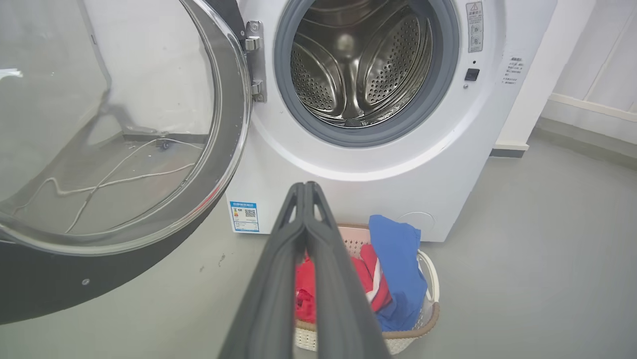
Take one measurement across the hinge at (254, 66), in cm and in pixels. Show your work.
Physical size ≈ 14.1 cm
Endpoints: (252, 21), (257, 101)
Size in the image = √((257 − 252)² + (101 − 21)²) = 80 px
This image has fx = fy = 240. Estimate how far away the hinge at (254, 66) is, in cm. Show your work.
Depth = focal length × physical size ÷ size in the image = 240 × 14.1 ÷ 80 = 42.3 cm
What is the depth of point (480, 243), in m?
0.736
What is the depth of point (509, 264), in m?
0.676
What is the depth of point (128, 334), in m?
0.490
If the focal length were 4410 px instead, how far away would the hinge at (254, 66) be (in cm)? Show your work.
Depth = focal length × physical size ÷ size in the image = 4410 × 14.1 ÷ 80 = 777.3 cm
